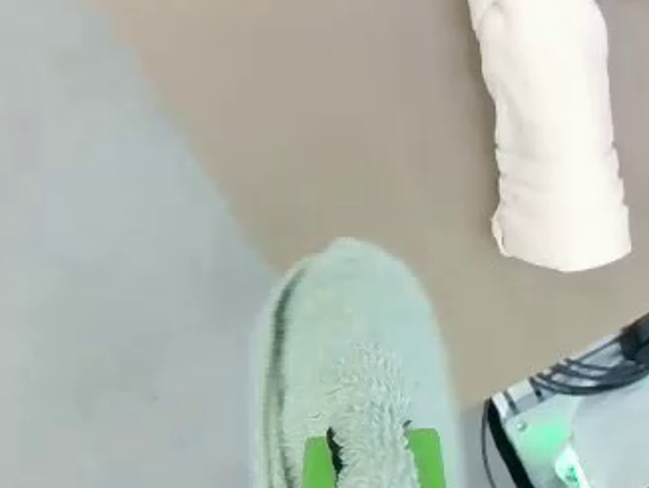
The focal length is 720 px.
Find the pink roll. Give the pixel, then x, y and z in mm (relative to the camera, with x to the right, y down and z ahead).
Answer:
(550,98), at (136, -88, 416)

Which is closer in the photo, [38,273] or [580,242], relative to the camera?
[580,242]

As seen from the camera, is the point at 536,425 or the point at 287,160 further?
the point at 536,425

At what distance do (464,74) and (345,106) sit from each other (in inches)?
3.46

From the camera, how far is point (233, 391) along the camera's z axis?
1.609 meters

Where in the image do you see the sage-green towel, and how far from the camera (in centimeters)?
[351, 369], 16.8 centimeters

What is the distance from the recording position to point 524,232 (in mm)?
458

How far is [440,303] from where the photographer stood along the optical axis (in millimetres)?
546

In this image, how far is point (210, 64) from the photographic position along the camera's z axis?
503 millimetres

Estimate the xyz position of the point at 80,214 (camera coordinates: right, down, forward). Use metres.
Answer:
(-0.523, -0.067, 1.489)

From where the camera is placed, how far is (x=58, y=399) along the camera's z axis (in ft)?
5.378

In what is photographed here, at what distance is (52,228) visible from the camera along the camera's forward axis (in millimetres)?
1501

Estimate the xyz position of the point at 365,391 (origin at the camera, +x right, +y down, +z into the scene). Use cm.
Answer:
(0.9, 3.3, 15.9)

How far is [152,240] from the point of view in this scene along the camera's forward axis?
1.498m

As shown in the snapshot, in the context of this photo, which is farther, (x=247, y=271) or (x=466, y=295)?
(x=247, y=271)

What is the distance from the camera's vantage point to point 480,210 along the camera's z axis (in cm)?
52.1

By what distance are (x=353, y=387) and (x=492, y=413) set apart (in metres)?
0.597

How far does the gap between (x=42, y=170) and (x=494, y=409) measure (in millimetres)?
1128

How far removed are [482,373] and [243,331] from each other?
41.30 inches
